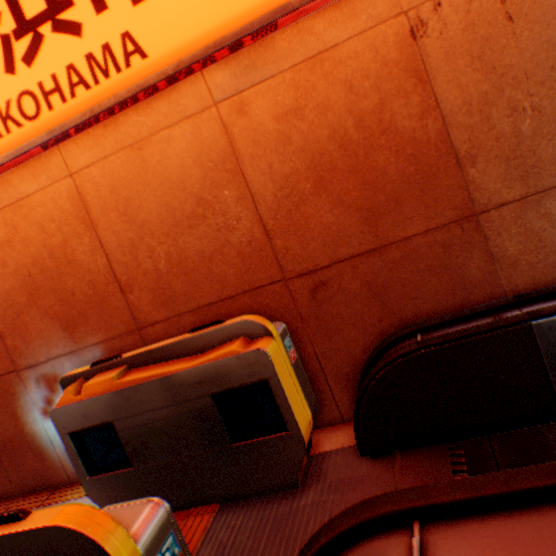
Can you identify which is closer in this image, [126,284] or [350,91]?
[350,91]

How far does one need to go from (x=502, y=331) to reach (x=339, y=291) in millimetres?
1200

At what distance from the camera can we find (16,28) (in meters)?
3.29

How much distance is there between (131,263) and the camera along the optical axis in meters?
3.84

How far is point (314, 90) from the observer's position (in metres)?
3.00

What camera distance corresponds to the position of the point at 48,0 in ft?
10.3

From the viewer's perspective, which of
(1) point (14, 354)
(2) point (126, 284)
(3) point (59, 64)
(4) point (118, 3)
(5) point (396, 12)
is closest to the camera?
(5) point (396, 12)

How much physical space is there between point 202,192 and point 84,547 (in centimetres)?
250

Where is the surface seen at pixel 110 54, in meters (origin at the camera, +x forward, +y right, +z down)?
(3.14, -1.27, -1.71)

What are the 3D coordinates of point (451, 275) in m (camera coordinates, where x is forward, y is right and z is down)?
(3.13, 1.29, -0.03)

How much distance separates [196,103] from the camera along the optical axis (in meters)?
3.27

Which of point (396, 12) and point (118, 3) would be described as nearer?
point (396, 12)

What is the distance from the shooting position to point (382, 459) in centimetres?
305

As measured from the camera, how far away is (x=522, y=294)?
2899mm

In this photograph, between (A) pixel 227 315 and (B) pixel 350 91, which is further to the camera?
(A) pixel 227 315

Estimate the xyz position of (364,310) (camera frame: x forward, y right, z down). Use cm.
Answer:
(338, 69, 24)

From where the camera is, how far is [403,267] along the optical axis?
3.20 m

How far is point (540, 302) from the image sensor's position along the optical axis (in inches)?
111

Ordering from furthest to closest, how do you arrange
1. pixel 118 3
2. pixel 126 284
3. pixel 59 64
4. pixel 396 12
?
pixel 126 284
pixel 59 64
pixel 118 3
pixel 396 12

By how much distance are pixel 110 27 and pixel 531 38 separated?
9.76 feet

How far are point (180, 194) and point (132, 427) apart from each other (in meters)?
1.85

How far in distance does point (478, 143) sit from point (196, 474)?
3.16m

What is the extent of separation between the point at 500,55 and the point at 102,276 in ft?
12.0
